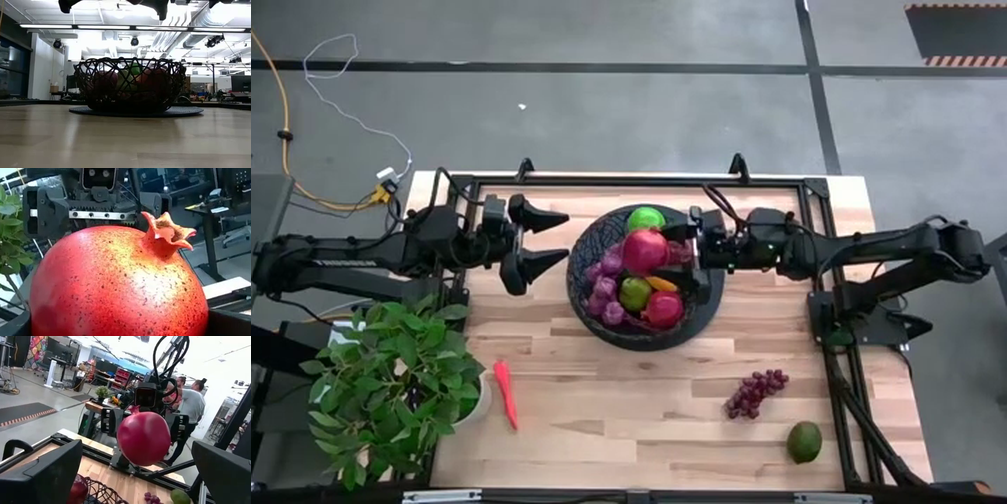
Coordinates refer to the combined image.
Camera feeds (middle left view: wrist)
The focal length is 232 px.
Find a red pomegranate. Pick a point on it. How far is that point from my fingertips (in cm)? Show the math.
Where the fingertips would meet: pixel (116, 319), depth ≈ 10.9 cm
Red pomegranate: pixel (120, 315), depth ≈ 7.7 cm
Ahead = object depth − fingertip depth = 7.7 − 10.9 = -3.2 cm
Right of the fingertips ≈ -0.2 cm
Down from the fingertips ≈ -0.7 cm
Straight-line distance = √(ahead² + right² + down²) = √((-3.2)² + (-0.2)² + (-0.7)²) = 3.3 cm
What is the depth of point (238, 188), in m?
2.02
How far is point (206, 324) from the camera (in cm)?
9.0
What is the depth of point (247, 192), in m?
1.99
